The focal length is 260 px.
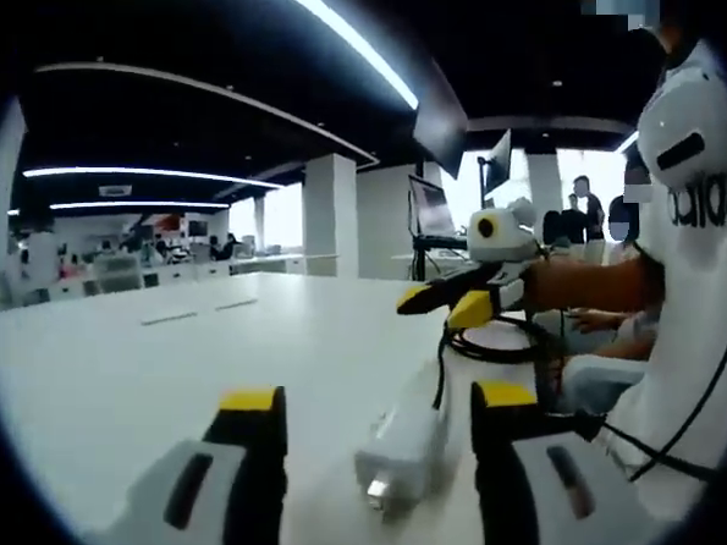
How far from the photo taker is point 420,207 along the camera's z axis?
927mm

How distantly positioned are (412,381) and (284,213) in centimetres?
591.8

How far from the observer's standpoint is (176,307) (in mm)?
503

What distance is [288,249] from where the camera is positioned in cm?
555.1

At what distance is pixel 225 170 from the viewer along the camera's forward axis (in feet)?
14.894

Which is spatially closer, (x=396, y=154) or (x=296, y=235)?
(x=396, y=154)

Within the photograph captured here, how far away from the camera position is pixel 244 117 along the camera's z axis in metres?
2.878

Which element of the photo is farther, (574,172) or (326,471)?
(574,172)

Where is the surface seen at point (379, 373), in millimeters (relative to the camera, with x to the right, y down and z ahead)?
(16, 103, 248)

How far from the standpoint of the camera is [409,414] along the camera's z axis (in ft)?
0.401

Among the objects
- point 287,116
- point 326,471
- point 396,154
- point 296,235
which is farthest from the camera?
point 296,235

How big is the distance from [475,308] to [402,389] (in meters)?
0.099

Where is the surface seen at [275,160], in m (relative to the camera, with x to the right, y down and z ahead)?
(-1.772, -2.210, 4.572)

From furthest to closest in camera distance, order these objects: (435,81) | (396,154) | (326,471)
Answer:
(396,154), (435,81), (326,471)

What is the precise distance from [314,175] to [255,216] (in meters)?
2.053

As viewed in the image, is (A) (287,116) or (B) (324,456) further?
(A) (287,116)

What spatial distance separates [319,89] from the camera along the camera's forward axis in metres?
2.568

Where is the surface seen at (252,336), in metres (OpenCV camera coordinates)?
(-0.168, 0.097, 0.355)

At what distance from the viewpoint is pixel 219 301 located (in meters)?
0.597

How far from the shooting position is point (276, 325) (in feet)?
1.342

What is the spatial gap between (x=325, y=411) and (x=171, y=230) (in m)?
6.696

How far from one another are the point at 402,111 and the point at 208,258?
349.4 centimetres

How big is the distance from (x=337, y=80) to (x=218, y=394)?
10.695ft
